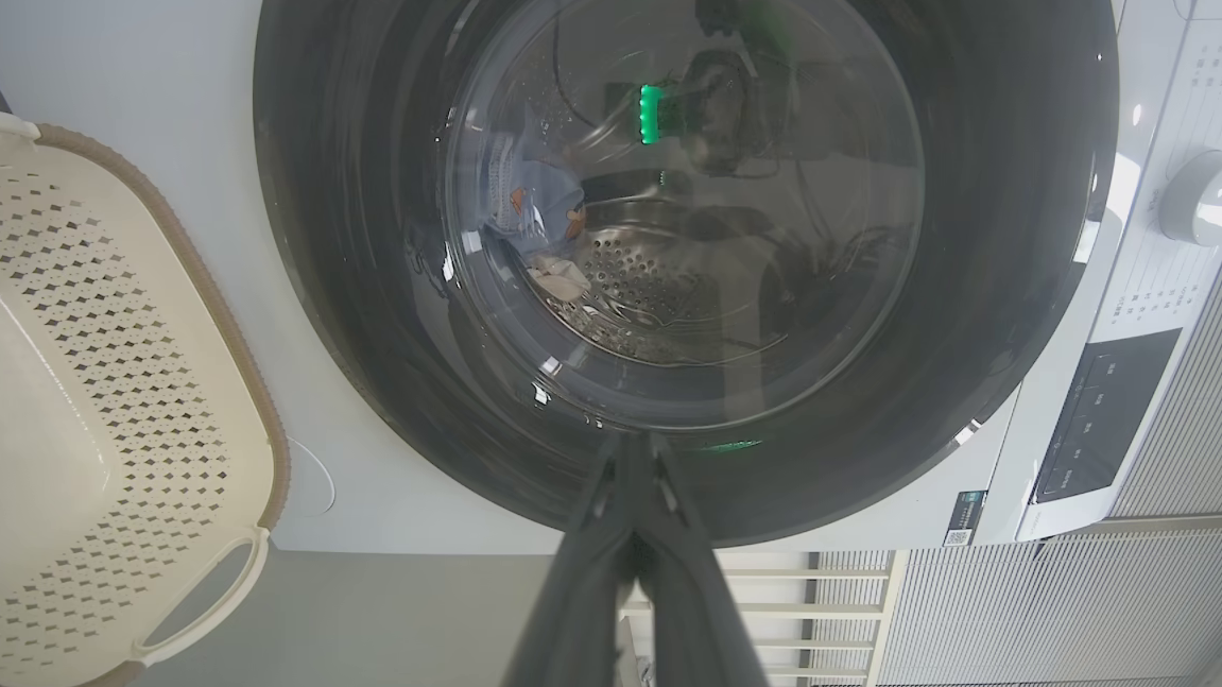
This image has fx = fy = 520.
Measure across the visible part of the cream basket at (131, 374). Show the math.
True size ≈ 29.6 cm
Endpoints: (131, 164), (131, 681)
Size in pixels = 681 − 164 = 517 px
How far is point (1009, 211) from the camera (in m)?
0.273
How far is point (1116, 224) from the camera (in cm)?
28.7
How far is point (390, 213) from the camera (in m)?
0.303
